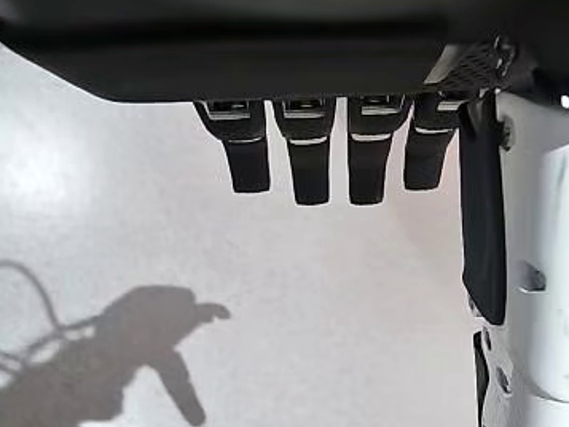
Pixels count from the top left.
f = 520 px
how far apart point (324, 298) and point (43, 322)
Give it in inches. My estimate is 12.5 in.
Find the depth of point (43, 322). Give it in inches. Roughly 22.7 in.
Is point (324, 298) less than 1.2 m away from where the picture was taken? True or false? True.
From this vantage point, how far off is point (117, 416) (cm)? Approximately 56.2 cm.
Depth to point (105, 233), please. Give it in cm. Somewhere near 62.5 cm.
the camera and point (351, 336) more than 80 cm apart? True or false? False.
